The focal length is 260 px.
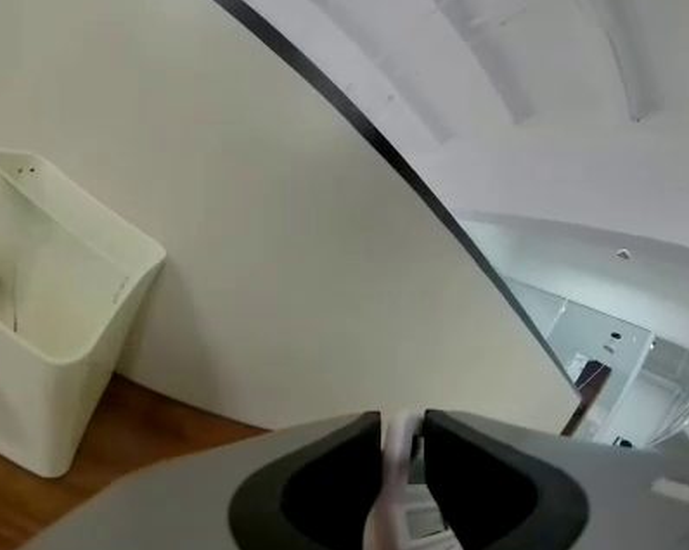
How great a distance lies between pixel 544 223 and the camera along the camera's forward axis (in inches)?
76.68

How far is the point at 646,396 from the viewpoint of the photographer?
183.7cm

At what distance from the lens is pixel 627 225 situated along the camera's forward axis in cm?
119.4

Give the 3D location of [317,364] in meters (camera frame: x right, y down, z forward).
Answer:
(-0.026, 0.078, 0.229)

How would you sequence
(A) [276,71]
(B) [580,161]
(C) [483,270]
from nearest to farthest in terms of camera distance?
(A) [276,71]
(C) [483,270]
(B) [580,161]

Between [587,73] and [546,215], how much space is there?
1443 millimetres

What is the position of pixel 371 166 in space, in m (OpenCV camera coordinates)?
(0.018, -0.084, 0.195)

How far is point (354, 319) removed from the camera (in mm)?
228

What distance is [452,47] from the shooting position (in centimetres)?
227.3

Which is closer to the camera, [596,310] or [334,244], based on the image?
[334,244]

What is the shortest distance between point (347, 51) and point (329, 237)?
4.20m

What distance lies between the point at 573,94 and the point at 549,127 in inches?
18.01

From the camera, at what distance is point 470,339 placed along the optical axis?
28.7cm

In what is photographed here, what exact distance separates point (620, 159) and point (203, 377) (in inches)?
110.51

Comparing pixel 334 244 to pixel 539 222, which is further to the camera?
pixel 539 222

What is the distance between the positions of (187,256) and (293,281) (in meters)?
0.08

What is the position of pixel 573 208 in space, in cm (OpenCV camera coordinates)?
(191.7, -61.8, 165.9)

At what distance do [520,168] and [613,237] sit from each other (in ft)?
4.36

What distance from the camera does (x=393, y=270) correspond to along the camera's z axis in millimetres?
227

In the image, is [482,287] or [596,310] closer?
[482,287]

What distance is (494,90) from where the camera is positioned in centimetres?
238.8

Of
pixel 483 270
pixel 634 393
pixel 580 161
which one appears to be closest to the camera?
pixel 483 270

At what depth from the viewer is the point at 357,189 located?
0.20 m
